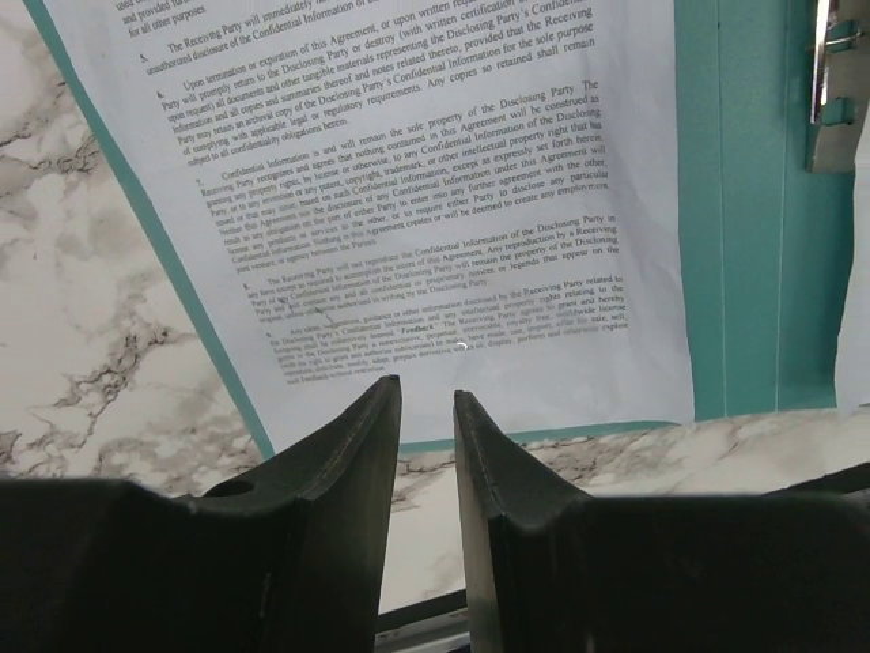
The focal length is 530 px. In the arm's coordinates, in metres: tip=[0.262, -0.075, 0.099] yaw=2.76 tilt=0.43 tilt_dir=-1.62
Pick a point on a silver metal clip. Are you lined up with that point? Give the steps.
Silver metal clip: at (840, 74)
Spot straight below the gripper: (452, 287)
Offset right in the picture ~ 0.121 m
Offset up in the picture ~ 0.082 m
Picture right, in the arm's axes = (cos(yaw), sin(yaw)) = (cos(2.76), sin(2.76)) = (-0.928, 0.372)
Picture up, in the arm's axes = (-sin(yaw), cos(yaw)) = (-0.372, -0.928)
Move = offset right * picture right + offset up * picture up = 0.121 * (-0.928, 0.372) + 0.082 * (-0.372, -0.928) = (-0.143, -0.031) m
New position = tip + move = (0.262, -0.075) + (-0.143, -0.031) = (0.119, -0.106) m
Length of the move = sqrt((-0.143)**2 + (-0.031)**2) = 0.146 m
Lined up (within 0.02 m)? 0.146 >= 0.02, so no
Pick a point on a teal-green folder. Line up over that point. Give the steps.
Teal-green folder: at (766, 225)
Spot straight below the gripper: (452, 287)
Offset right in the picture ~ 0.114 m
Offset up in the picture ~ 0.033 m
Picture right, in the arm's axes = (cos(yaw), sin(yaw)) = (cos(2.76), sin(2.76)) = (-0.928, 0.372)
Picture up, in the arm's axes = (-sin(yaw), cos(yaw)) = (-0.372, -0.928)
Move = offset right * picture right + offset up * picture up = 0.114 * (-0.928, 0.372) + 0.033 * (-0.372, -0.928) = (-0.118, 0.012) m
New position = tip + move = (0.262, -0.075) + (-0.118, 0.012) = (0.144, -0.063) m
Length of the move = sqrt((-0.118)**2 + 0.012**2) = 0.119 m
Lined up before moving (within 0.02 m)? 0.119 >= 0.02, so no
